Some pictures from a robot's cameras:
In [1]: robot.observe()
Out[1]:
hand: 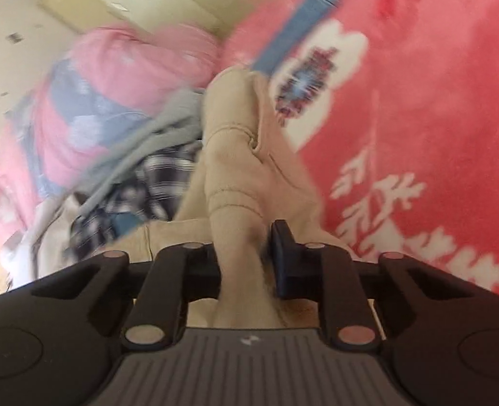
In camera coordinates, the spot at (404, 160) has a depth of 25 cm.
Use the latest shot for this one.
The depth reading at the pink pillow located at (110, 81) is 97 cm.
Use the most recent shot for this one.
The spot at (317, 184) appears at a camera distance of 33 cm.
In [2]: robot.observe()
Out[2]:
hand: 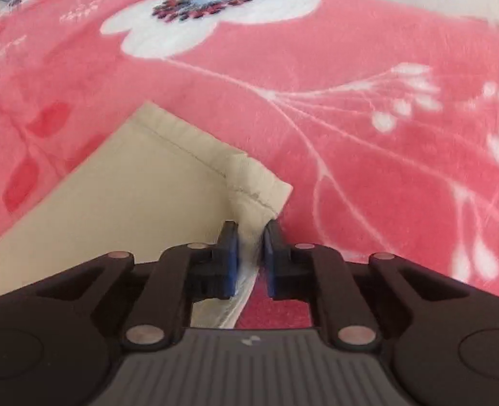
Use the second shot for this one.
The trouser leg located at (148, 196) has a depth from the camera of 19 cm.
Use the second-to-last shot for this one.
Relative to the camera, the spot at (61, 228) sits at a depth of 74 cm.
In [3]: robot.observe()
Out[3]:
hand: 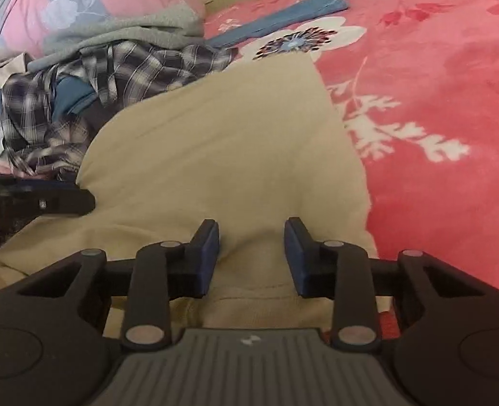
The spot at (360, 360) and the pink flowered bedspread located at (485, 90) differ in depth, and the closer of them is the spot at (360, 360).
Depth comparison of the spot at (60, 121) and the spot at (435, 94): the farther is the spot at (60, 121).
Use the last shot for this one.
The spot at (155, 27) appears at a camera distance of 57 cm.
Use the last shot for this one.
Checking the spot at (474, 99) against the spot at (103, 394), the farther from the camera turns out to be the spot at (474, 99).
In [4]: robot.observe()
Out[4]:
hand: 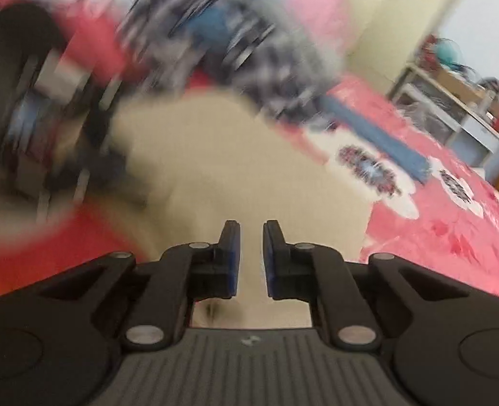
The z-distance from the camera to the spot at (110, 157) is 21 cm.
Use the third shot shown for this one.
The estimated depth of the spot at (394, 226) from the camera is 17 cm.
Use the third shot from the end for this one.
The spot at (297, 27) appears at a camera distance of 26 cm.
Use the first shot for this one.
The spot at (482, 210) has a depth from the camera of 17 cm.
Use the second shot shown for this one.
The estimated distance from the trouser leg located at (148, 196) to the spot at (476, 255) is 16 cm.
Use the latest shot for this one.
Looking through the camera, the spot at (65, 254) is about 20 cm away.
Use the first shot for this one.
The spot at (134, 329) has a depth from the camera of 7 cm.
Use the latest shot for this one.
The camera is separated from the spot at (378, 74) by 216 cm.
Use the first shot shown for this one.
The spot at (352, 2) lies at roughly 49 cm from the camera.
